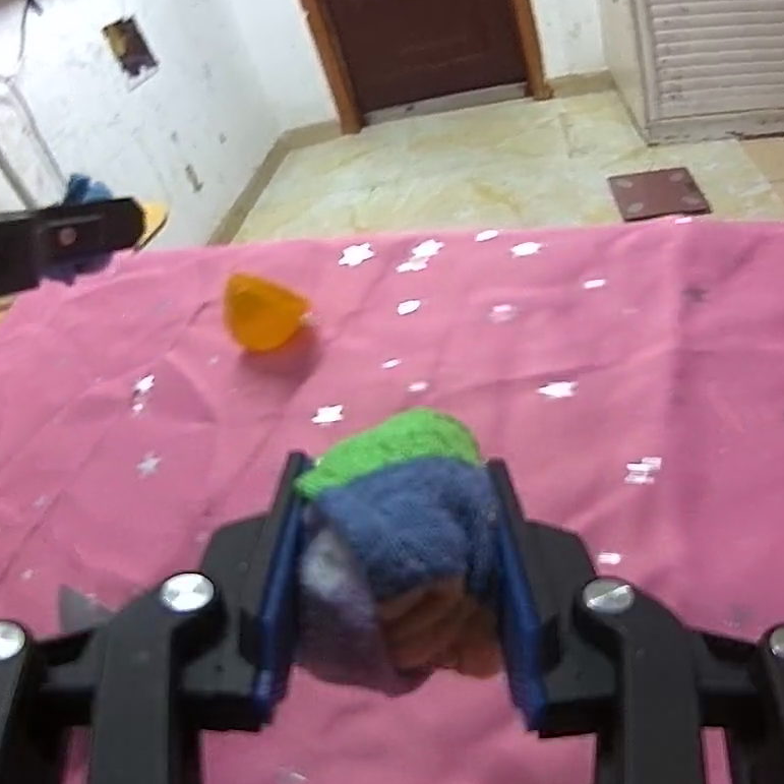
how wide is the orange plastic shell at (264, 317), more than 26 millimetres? yes
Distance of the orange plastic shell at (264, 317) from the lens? 289 millimetres
